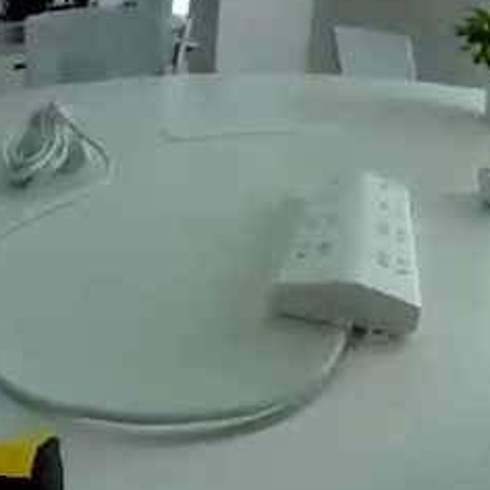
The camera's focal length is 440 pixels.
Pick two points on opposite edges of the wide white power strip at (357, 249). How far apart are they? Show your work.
Physical span: about 8.9 cm
Endpoints: (294, 239), (417, 260)
Span in the image = sqrt((417 - 294)^2 + (260 - 239)^2) = 125 px
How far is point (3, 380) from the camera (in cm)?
19.0
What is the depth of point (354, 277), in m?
0.260
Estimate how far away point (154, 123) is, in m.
0.650
